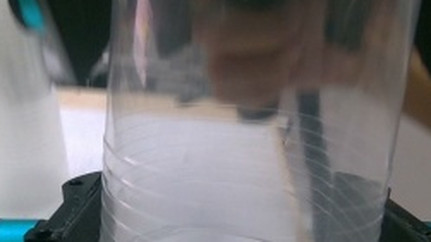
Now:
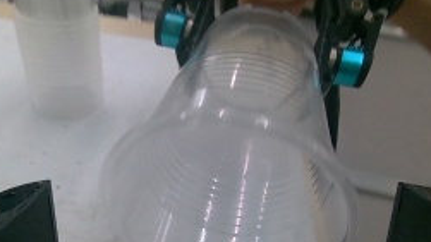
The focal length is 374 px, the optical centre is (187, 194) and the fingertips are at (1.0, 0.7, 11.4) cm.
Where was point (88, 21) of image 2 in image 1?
[45, 104]
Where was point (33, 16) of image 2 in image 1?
out of view
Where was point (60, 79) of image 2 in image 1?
[19, 166]
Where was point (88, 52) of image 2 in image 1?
[48, 135]
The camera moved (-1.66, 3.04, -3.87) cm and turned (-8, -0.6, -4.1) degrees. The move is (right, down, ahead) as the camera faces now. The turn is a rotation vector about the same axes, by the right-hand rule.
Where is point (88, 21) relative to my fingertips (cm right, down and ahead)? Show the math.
In image 1: (45, 104)
Lens distortion: small
With the camera's turn undone = (45, 104) rotated by (8, 0.6, 4.1) degrees = (52, 37)
Disparity in x = 52 - 88 = -36 px
Pixels from centre = 52 - 187 = -135 px
Depth = (focal length * move right - pixels from centre * move ahead) / disparity = (374 * (-1.66) - (-135) * (-3.87)) / (-36) = (-620.84 - 522.45) / (-36) = -1143.29 / (-36) = 31.8 cm
Right of the camera = (x - centre x) * depth / focal length = (88 - 187) * 31.8 / 374 = -8.4 cm
Down from the camera = (y - centre y) * depth / focal length = (21 - 194) * 31.8 / 374 = -14.7 cm
From the fingertips = (right, down, depth) - fingertips = (-8.4, -14.7, 31.8) - (1.0, 0.7, 11.4) = (-9.4, -15.4, 20.4) cm
Is that point where the fingertips would close? no
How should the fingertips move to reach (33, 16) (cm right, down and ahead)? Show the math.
In image 1: out of view, so can't triangulate
Depth by eye: about 29.2 cm
Right of the camera = (x - centre x) * depth / focal length = (33 - 187) * 29.2 / 374 = -12.0 cm
Down from the camera = (y - centre y) * depth / focal length = (16 - 194) * 29.2 / 374 = -13.9 cm
From the fingertips = (right, down, depth) - fingertips = (-12.0, -13.9, 29.2) - (1.0, 0.7, 11.4) = (-13.0, -14.6, 17.8) cm
Is that point where the fingertips would close? no
